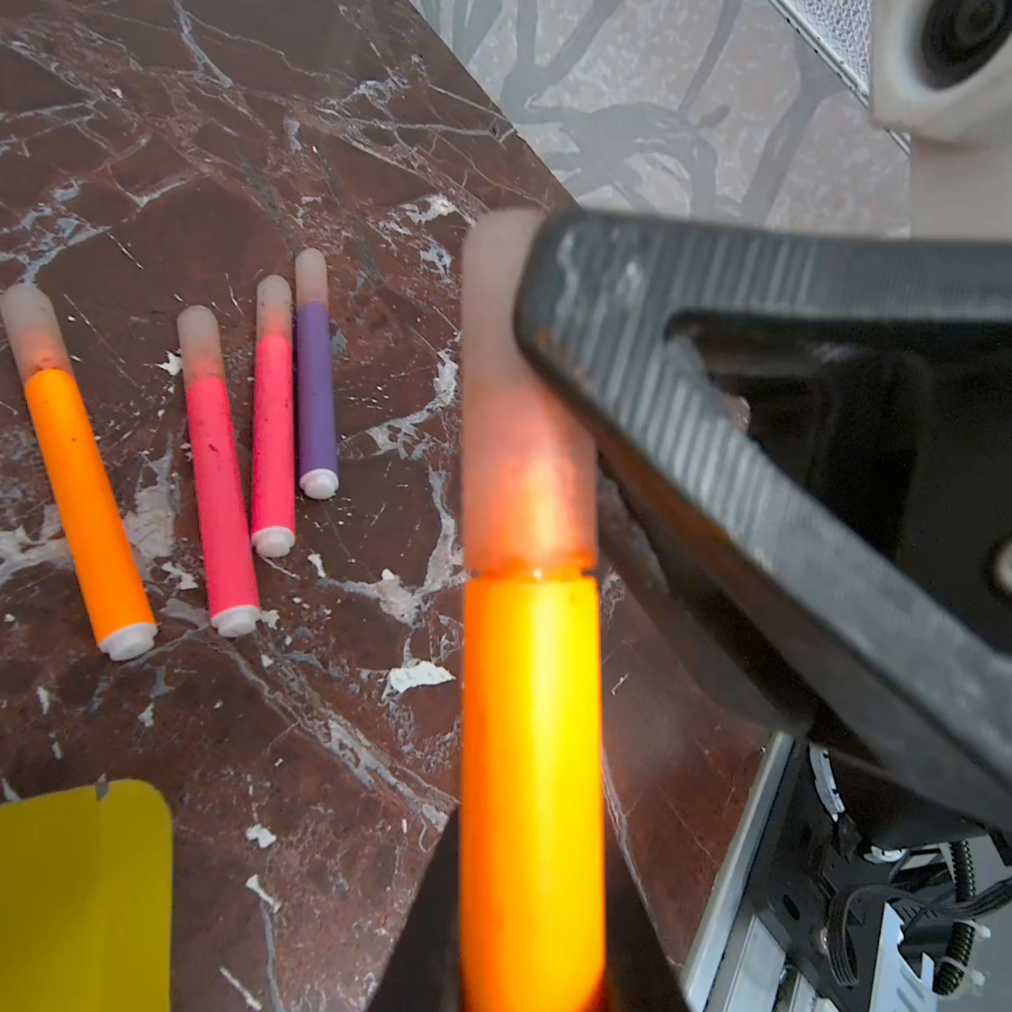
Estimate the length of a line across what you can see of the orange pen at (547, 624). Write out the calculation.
Actual size ≈ 1.4 cm
Opposite edges: (464, 625), (598, 624)
Size in the image = √((598 − 464)² + (625 − 624)²) = 134 px
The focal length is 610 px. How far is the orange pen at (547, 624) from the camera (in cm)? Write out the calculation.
Depth = focal length × actual size / size in the image = 610 × 1.4 / 134 = 6.4 cm
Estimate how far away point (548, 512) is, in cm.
6.5
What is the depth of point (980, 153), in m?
0.112
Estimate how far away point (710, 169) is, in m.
0.556
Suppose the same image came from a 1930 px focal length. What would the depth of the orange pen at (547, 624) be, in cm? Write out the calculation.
Depth = focal length × actual size / size in the image = 1930 × 1.4 / 134 = 20.2 cm
